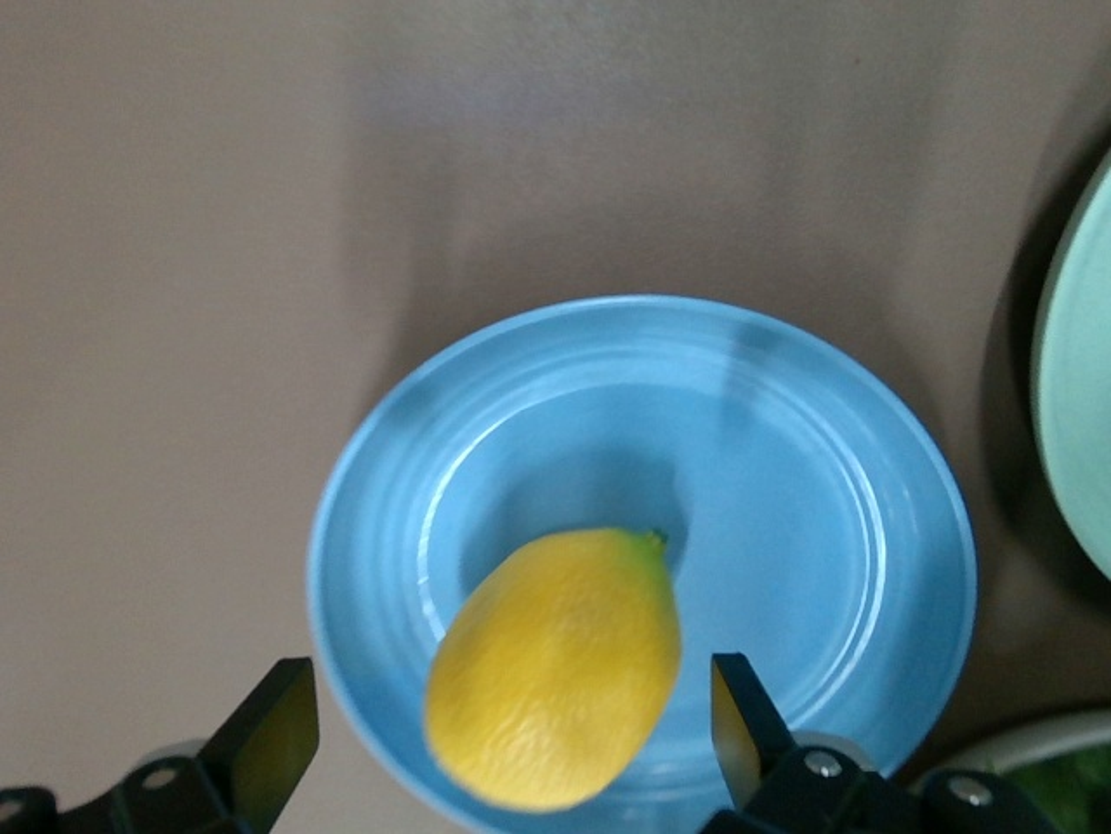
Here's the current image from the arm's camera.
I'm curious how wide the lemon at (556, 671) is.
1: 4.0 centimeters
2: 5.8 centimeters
2: 5.8 centimeters
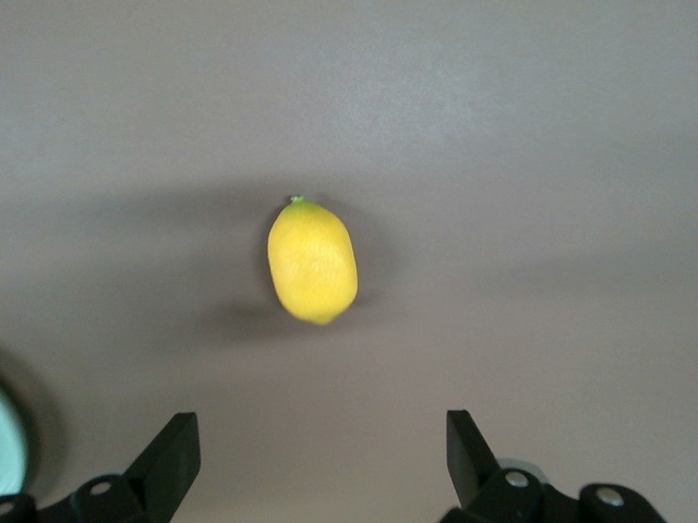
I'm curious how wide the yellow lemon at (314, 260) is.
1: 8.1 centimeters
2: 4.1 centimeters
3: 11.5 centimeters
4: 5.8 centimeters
4: 5.8 centimeters
